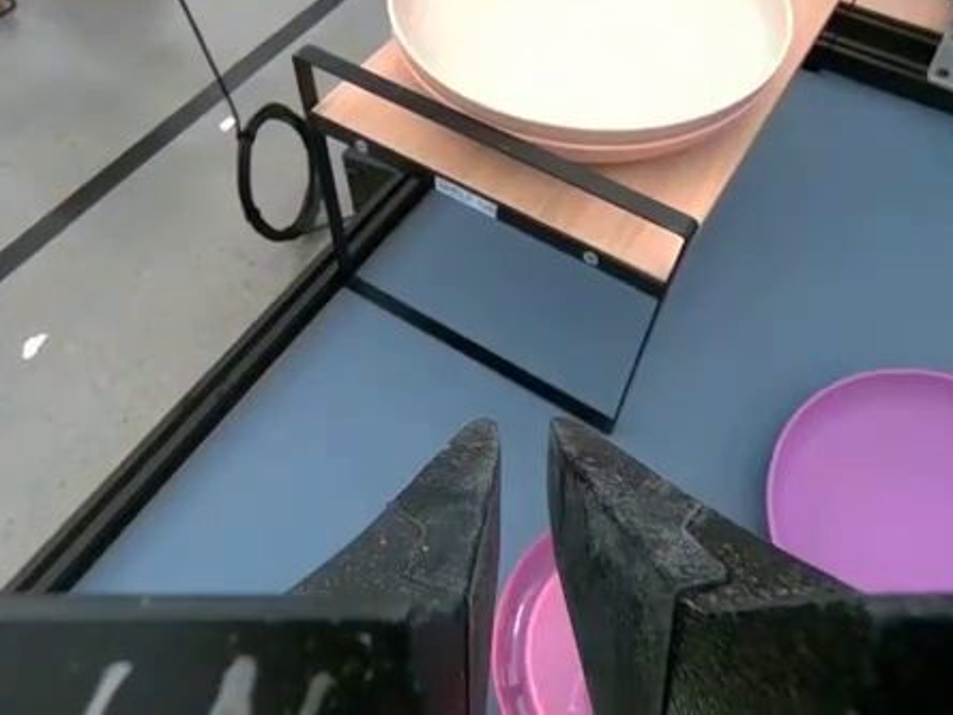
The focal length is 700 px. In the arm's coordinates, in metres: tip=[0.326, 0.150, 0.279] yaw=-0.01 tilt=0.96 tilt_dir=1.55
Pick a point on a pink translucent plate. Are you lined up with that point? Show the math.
Pink translucent plate: at (939, 497)
Spot straight below the gripper: (489, 702)
Offset right in the image ≈ 0.252 m
Offset up in the image ≈ 0.100 m
Image right, in the arm's axes = (cos(yaw), sin(yaw)) = (cos(-0.01), sin(-0.01)) = (1.000, -0.010)
Image up, in the arm's axes = (-sin(yaw), cos(yaw)) = (0.010, 1.000)
Move = offset right × image right + offset up × image up = 0.252 × (1.000, -0.010) + 0.100 × (0.010, 1.000) = (0.253, 0.097) m
New position = tip + move = (0.326, 0.150) + (0.253, 0.097) = (0.579, 0.247) m
Length of the move = √(0.253² + 0.097²) = 0.271 m
Lined up (within 0.02 m)? 0.271 ≥ 0.02, so no
